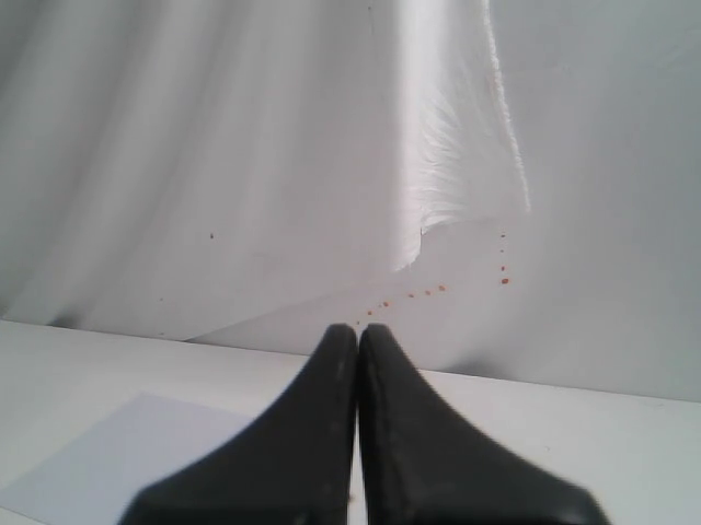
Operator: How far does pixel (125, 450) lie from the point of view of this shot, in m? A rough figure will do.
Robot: 0.63 m
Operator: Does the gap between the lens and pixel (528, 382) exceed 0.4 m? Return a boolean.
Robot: true
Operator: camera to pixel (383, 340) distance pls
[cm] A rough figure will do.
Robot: 11 cm
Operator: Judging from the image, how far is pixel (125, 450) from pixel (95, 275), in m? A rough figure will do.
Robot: 0.36 m
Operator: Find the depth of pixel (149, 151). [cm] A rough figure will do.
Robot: 78 cm
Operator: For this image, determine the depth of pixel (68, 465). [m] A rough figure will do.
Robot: 0.61 m
